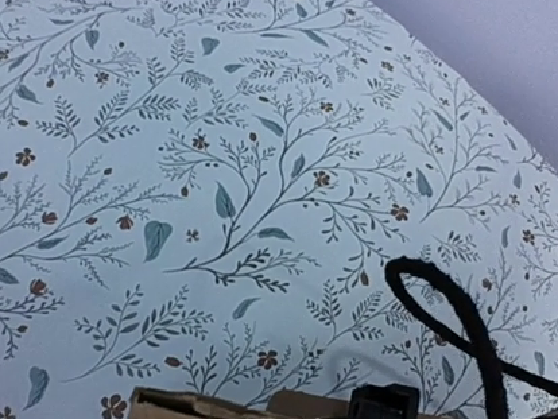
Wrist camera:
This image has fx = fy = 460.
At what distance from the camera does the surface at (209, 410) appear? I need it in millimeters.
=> 104 millimeters
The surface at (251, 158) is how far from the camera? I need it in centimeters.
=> 38.0 centimeters
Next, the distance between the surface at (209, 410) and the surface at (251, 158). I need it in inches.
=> 11.4 inches
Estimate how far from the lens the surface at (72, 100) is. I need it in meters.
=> 0.359 meters
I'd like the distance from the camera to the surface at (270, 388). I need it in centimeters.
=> 28.3 centimeters
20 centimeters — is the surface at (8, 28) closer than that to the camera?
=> no
